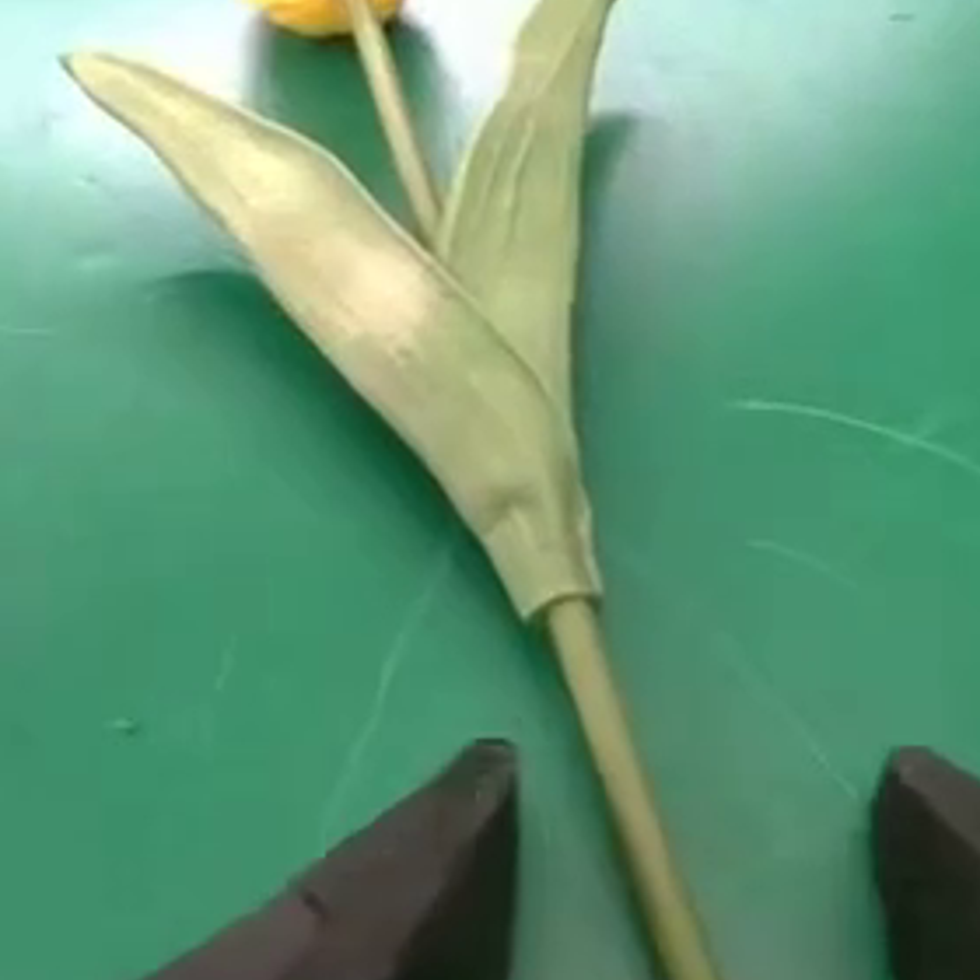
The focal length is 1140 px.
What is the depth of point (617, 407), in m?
0.136
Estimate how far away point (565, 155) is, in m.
0.133
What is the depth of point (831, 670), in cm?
11.6
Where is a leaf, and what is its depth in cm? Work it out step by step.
Position in the image: (365, 292)
Opposite edges: (312, 341), (422, 249)
Size in pixels = √((422 - 312)² + (341 - 249)²) = 143 px
Real size ≈ 1.5 cm
Depth = focal length · real size / size in pixels = 1140 · 1.5 / 143 = 12.0 cm
